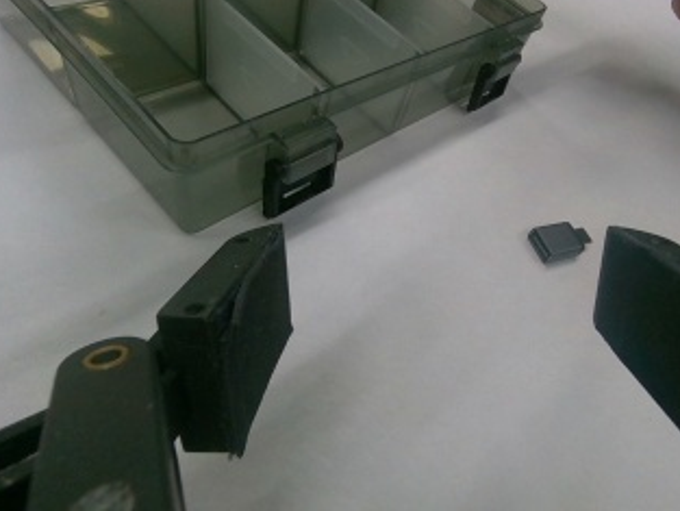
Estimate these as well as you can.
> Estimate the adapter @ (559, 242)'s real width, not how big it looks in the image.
1.5 cm
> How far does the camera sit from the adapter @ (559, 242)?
18.8 cm
